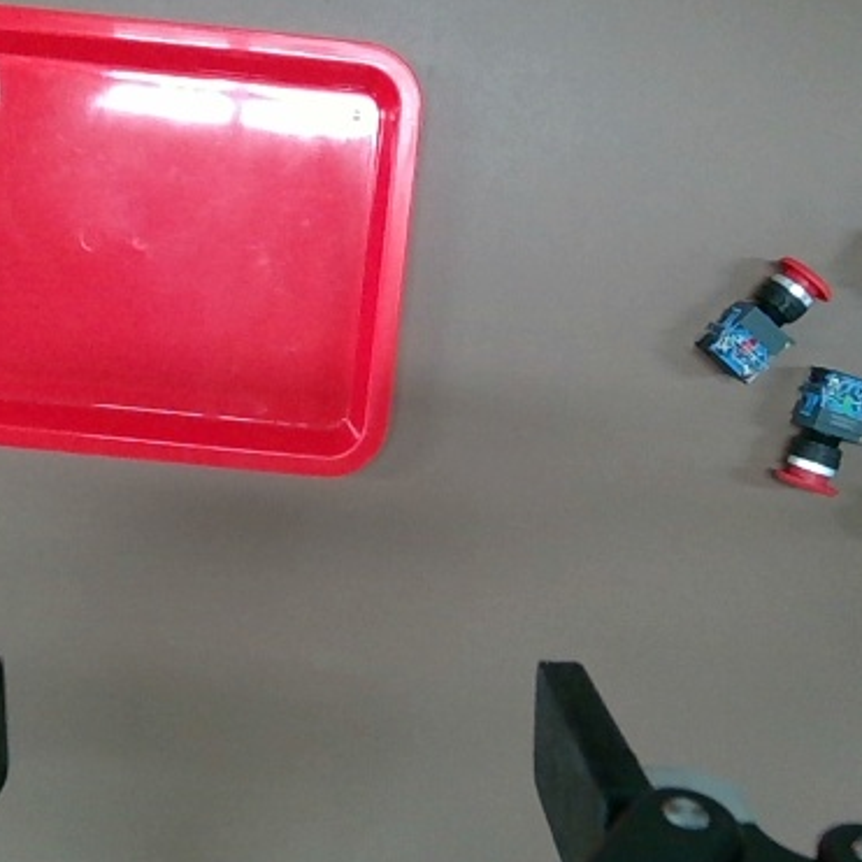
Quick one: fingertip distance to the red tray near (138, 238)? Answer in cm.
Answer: I'd put it at 43.9 centimeters.
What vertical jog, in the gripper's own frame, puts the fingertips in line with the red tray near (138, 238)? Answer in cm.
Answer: It's 9.1 centimeters up.
